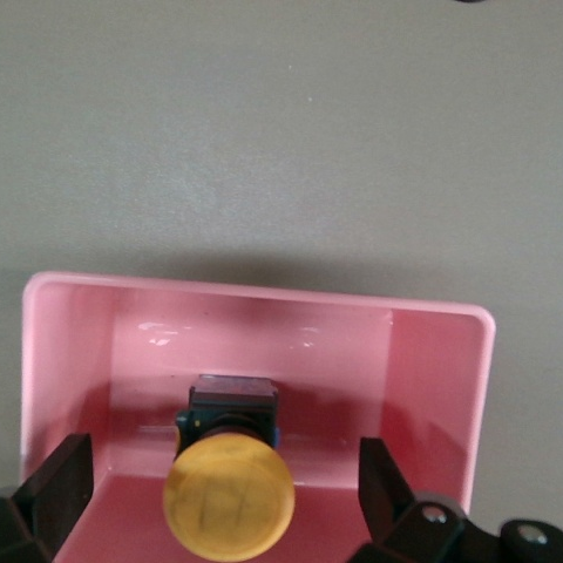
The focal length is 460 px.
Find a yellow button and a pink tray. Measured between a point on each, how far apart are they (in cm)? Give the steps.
Yellow button: pixel (229, 499), depth ≈ 13.0 cm
Pink tray: pixel (117, 348), depth ≈ 20.5 cm
Difference in the image plane ≈ 6.4 cm
Depth difference = 20.5 − 13.0 = 7.5 cm
Straight-line distance = √(difference in the image plane² + depth difference²) = √(6.4² + 7.5²) = 9.9 cm
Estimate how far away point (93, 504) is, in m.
0.189
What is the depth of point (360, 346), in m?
0.212
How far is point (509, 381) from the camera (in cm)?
21.9
